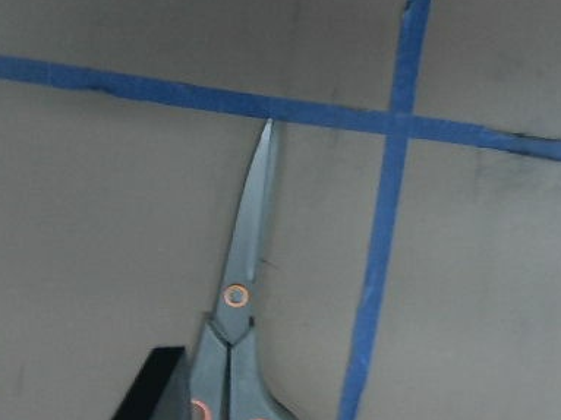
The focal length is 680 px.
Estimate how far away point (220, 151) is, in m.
0.298
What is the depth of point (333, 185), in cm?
30.3
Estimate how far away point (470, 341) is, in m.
0.323
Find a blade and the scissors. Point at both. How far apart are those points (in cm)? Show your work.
Blade: pixel (235, 305), depth ≈ 31.0 cm
Scissors: pixel (235, 401), depth ≈ 31.3 cm
Offset in the image plane ≈ 4.5 cm
Depth offset = 31.3 - 31.0 = 0.3 cm
Distance = √(offset in the image plane² + depth offset²) = √(4.5² + 0.3²) = 4.5 cm
